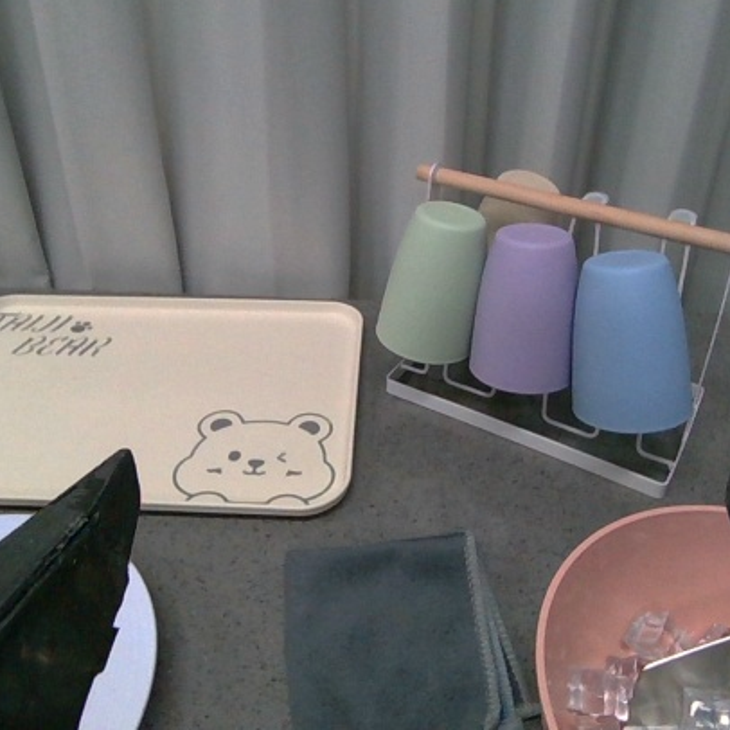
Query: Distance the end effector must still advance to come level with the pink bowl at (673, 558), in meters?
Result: 0.18 meters.
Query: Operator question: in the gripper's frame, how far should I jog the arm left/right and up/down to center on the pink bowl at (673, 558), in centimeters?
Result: Right 15 centimeters and down 23 centimeters.
